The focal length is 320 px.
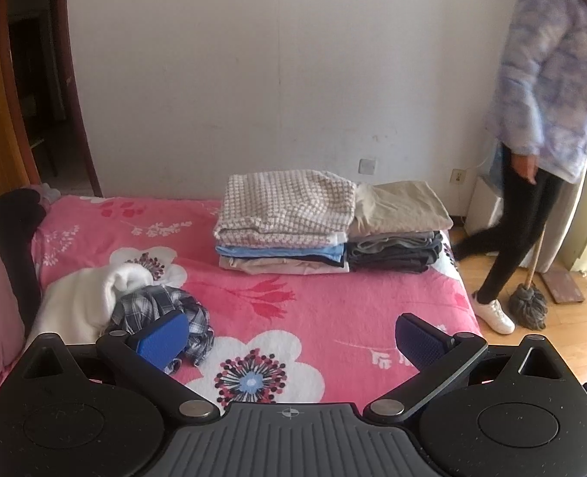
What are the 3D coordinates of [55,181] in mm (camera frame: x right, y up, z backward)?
(-1821, 441, -1954)

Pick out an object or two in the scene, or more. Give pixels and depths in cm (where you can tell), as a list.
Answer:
- crumpled plaid shirt (161, 304)
- pale puffer jacket (550, 84)
- white garment (83, 300): 49.8 cm
- pink floral bed (312, 296): 64.0 cm

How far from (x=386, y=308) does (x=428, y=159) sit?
1.096m

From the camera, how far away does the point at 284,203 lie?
65.5 centimetres

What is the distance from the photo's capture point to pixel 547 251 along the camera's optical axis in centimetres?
118.5

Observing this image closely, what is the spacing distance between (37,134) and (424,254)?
277.0cm

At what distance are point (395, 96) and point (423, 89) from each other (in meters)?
0.137

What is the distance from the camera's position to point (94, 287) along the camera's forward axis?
48.1cm

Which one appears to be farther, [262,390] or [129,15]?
[129,15]

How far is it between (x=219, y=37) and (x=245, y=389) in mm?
1366

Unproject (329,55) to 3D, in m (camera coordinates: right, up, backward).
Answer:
(0.154, 0.784, -1.217)

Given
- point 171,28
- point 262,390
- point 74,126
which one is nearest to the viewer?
point 262,390

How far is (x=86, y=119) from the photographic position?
1.474 m

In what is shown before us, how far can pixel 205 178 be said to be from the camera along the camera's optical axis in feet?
5.351

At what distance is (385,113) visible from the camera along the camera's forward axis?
134.4 cm

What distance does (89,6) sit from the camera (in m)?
1.087

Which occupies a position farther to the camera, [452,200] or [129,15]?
[452,200]

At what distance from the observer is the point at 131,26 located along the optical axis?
1.166 m
